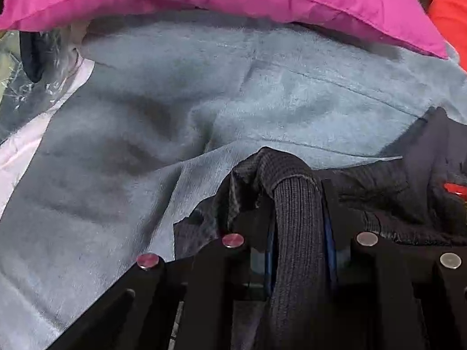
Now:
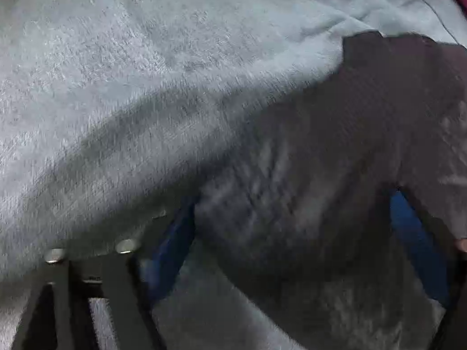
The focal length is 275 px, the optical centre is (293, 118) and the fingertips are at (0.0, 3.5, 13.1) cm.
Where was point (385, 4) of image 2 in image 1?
[218, 106]
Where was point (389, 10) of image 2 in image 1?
[225, 111]
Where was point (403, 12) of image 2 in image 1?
[243, 100]
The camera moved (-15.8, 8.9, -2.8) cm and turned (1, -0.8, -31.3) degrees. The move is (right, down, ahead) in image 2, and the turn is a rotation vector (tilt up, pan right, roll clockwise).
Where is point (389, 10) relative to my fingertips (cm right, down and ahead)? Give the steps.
Same point in image 1: (225, 111)
Lens distortion: too large to triangulate
Estimated depth ≈ 29.3 cm
Right of the camera ≈ 11.3 cm
Down from the camera ≈ -12.7 cm
Offset = (right, down, depth) - fingertips = (11.3, -12.7, 29.3) - (0.0, 3.5, 13.1) = (11.3, -16.2, 16.2) cm
Between the fingers? no
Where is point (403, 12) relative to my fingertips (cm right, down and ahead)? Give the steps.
Same point in image 1: (243, 100)
Lens distortion: too large to triangulate
Estimated depth ≈ 29.5 cm
Right of the camera ≈ 13.2 cm
Down from the camera ≈ -12.7 cm
Offset = (right, down, depth) - fingertips = (13.2, -12.7, 29.5) - (0.0, 3.5, 13.1) = (13.2, -16.2, 16.4) cm
Between the fingers? no
